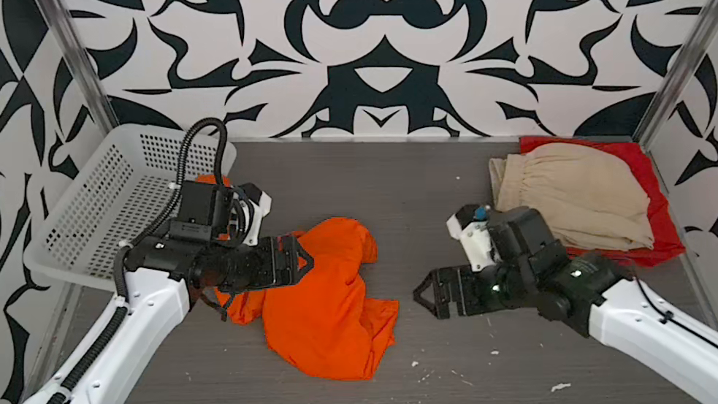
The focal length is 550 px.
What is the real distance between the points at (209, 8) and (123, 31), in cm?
17.9
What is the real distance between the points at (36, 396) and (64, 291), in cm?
68.7
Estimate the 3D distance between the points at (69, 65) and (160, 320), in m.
0.772
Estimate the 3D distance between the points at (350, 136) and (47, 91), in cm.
62.0
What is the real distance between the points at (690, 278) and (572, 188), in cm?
28.2
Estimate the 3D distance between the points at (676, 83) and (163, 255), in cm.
107.0
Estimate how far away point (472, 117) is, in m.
1.257
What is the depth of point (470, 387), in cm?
89.3
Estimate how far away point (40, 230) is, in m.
0.972
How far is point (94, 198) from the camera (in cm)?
106.3
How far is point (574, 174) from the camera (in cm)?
107.7
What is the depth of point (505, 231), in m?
0.649
